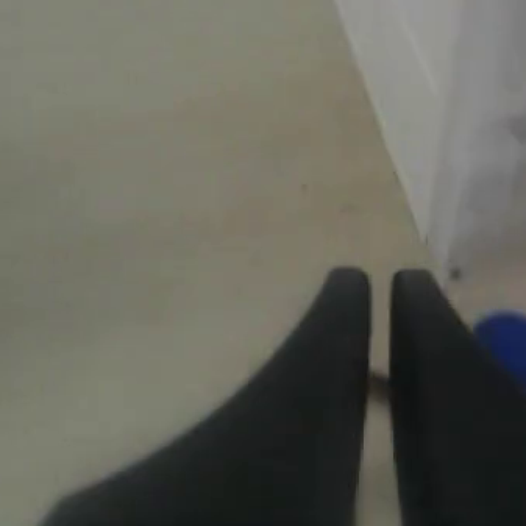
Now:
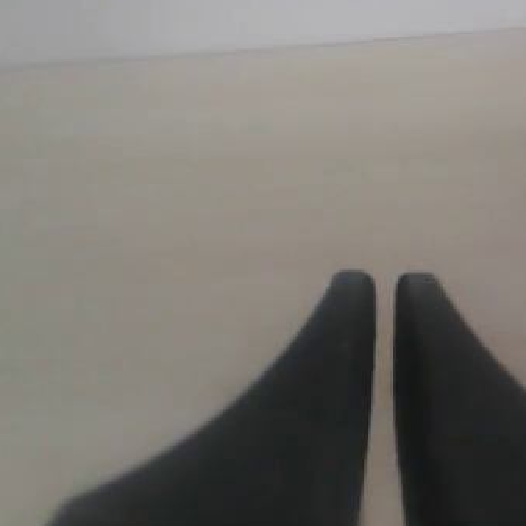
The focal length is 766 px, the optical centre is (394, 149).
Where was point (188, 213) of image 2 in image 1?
out of view
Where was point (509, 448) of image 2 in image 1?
on the gripper
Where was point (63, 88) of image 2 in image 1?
out of view
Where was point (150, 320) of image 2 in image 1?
out of view
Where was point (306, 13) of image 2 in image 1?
out of view
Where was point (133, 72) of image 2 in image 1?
out of view
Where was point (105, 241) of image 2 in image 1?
out of view
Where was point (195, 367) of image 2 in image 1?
out of view
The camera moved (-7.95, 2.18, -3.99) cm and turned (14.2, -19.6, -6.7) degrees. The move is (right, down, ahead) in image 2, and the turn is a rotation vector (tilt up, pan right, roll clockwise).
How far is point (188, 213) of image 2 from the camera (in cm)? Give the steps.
Same point in image 1: out of view, so can't triangulate
Depth ≈ 48.5 cm
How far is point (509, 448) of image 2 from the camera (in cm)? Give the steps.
Same point in image 1: it moves with the camera, so can't triangulate
Depth ≈ 6.6 cm
